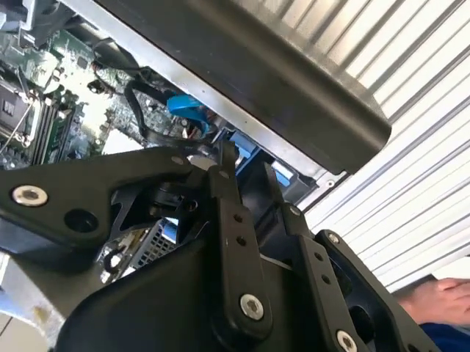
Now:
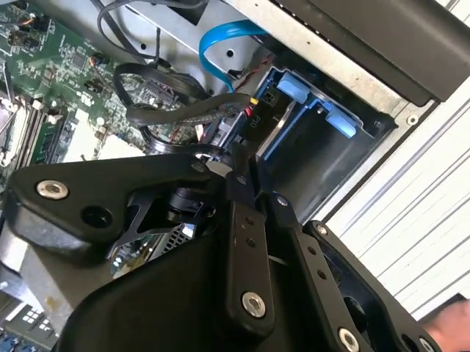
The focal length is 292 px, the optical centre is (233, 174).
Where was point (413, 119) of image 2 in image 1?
[330, 183]
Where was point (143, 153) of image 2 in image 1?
[140, 146]
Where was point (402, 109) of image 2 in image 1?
[322, 175]
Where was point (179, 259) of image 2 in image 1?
on the gripper
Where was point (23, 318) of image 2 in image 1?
hidden
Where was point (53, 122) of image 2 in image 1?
[63, 116]
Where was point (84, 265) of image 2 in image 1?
on the gripper
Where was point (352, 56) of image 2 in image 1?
[281, 135]
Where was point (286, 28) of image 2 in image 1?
[228, 109]
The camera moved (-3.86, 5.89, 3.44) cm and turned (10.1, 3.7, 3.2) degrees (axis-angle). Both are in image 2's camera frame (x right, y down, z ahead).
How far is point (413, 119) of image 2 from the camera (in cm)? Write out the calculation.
In image 1: (330, 183)
Lens distortion: small
Without the rotation = (330, 183) rotated by (-10.1, -3.7, -3.2) degrees = (313, 230)
Disparity in y = 230 - 119 = 111 px
Pixels from centre = 230 - 174 = 56 px
Depth = (focal length * move down - pixels from centre * move ahead) / disparity = (292 * 5.89 - 56 * 3.44) / 111 = (1719.88 - 192.64) / 111 = 1527.24 / 111 = 13.8 cm
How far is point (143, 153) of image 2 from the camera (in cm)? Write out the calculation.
In image 1: (140, 146)
Lens distortion: small
Without the rotation = (140, 146) rotated by (-10.1, -3.7, -3.2) degrees = (119, 203)
Disparity in y = 203 - 153 = 50 px
Pixels from centre = 203 - 174 = 29 px
Depth = (focal length * move down - pixels from centre * move ahead) / disparity = (292 * 5.89 - 29 * 3.44) / 50 = (1719.88 - 99.76) / 50 = 1620.12 / 50 = 32.4 cm
